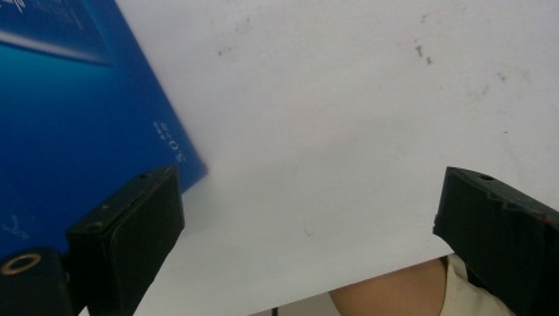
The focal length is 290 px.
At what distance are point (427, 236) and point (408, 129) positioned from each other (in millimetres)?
93

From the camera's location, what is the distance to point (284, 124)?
22.8 centimetres

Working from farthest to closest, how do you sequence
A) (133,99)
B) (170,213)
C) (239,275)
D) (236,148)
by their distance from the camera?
(239,275)
(236,148)
(133,99)
(170,213)

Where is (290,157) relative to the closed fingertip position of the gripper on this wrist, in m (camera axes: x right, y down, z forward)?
(-0.001, -0.008, 0.121)

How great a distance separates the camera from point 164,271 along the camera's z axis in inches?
10.91

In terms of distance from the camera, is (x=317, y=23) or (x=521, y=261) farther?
(x=317, y=23)

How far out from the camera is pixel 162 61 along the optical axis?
0.23m

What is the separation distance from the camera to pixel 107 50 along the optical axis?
183mm

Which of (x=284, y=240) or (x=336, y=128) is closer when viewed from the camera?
(x=336, y=128)

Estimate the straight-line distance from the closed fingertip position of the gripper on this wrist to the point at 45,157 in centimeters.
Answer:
10.5

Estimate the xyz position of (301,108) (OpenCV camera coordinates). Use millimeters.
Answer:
(16, -39, 223)

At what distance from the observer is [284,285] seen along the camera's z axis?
0.869 ft

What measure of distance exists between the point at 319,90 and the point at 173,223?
0.521ft

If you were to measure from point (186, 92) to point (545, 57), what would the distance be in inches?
10.27

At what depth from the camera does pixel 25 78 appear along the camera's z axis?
121 millimetres

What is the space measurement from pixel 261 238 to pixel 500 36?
23.8cm

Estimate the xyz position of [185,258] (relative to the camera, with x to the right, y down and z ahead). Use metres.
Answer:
(-0.090, 0.095, 0.271)

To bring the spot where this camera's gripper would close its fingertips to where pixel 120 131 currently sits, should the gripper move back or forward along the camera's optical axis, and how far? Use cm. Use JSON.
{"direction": "forward", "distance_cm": 5.1}

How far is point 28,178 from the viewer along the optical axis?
10.5cm

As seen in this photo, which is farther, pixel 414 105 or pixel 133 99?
pixel 414 105

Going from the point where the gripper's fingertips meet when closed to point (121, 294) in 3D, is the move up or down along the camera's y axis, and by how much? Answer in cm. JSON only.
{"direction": "down", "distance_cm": 2.3}

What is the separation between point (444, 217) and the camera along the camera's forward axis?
0.303 ft

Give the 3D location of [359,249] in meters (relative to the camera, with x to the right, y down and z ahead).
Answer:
(0.069, 0.079, 0.247)

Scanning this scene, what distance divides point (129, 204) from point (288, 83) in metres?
0.17

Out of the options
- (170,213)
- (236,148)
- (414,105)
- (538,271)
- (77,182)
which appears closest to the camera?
(538,271)

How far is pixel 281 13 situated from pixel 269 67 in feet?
0.13

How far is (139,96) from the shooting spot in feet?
0.64
